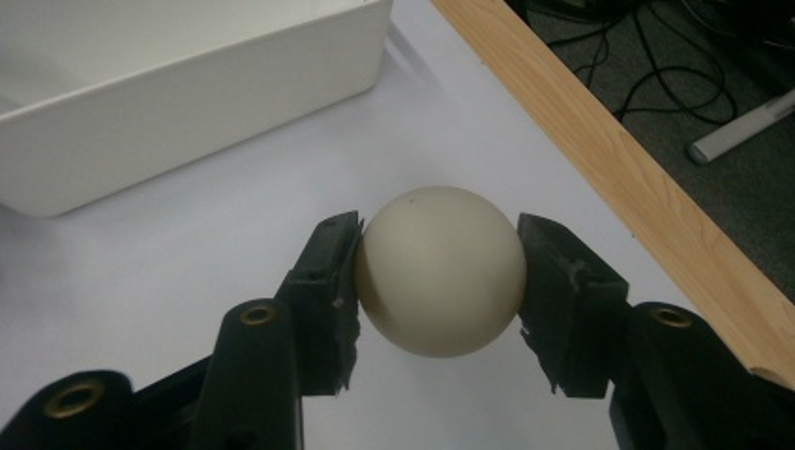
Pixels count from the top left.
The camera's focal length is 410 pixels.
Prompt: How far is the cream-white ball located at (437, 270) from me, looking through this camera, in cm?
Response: That's 8.2 centimetres.

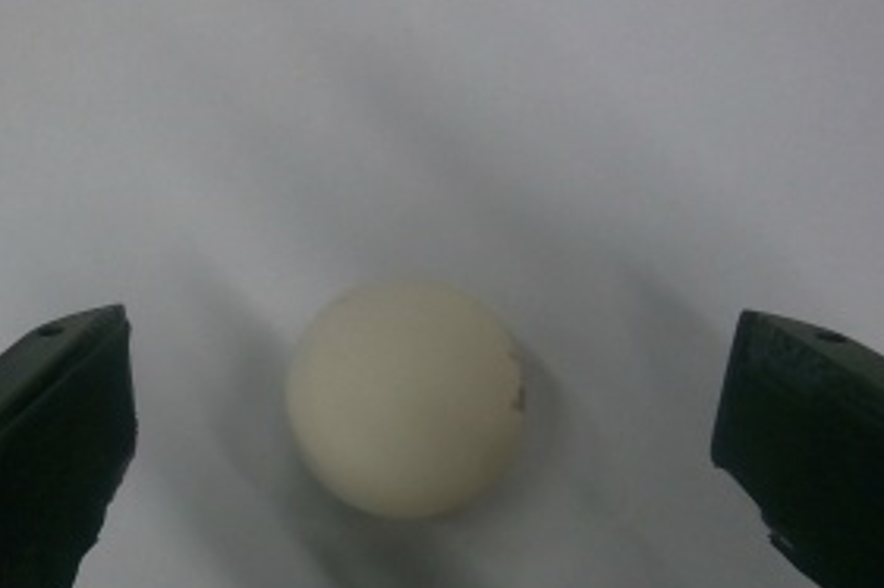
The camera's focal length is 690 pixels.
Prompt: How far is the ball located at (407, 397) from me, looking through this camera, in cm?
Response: That's 10.4 centimetres.

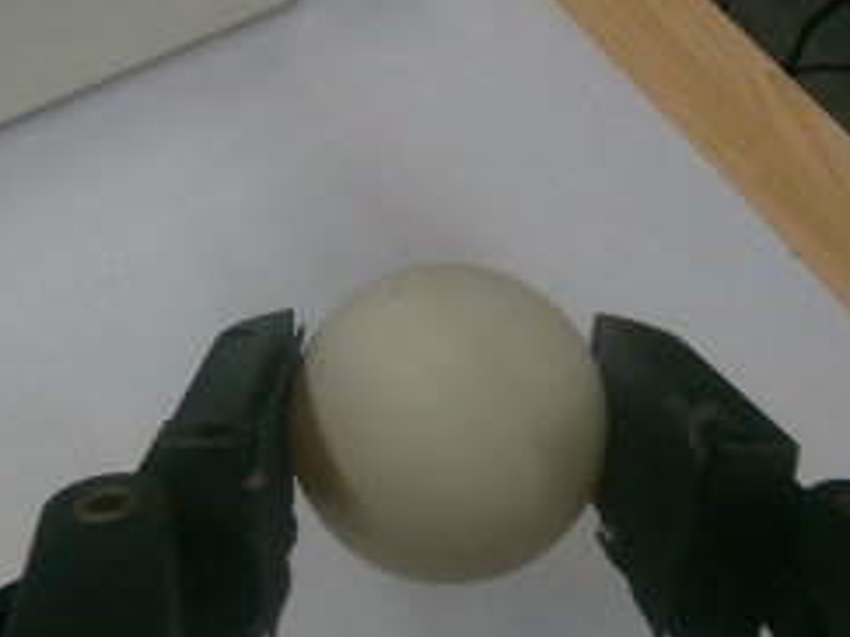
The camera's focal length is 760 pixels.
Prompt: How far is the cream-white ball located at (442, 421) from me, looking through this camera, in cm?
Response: That's 8.2 centimetres.

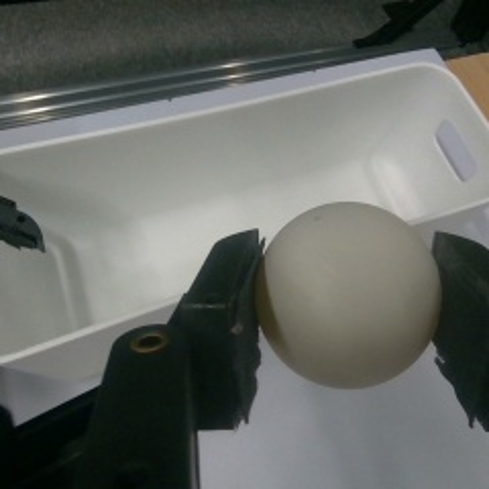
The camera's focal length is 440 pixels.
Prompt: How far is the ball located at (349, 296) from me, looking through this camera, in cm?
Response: That's 8.3 centimetres.

